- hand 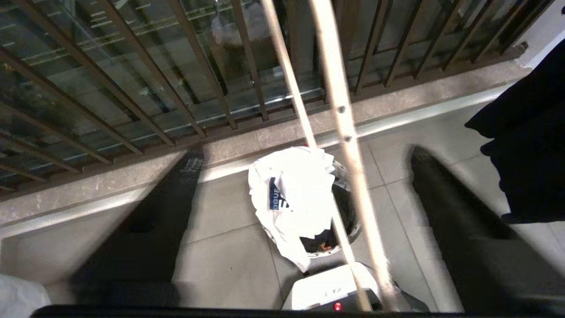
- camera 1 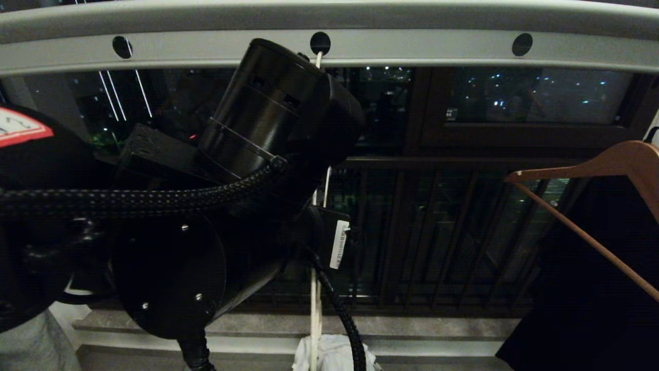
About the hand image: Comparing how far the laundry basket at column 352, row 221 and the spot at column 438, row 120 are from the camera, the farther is the spot at column 438, row 120.
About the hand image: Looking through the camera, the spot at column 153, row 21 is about 0.641 metres away.
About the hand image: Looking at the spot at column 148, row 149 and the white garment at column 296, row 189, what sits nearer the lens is the white garment at column 296, row 189.
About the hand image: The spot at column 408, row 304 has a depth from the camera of 0.998 metres.
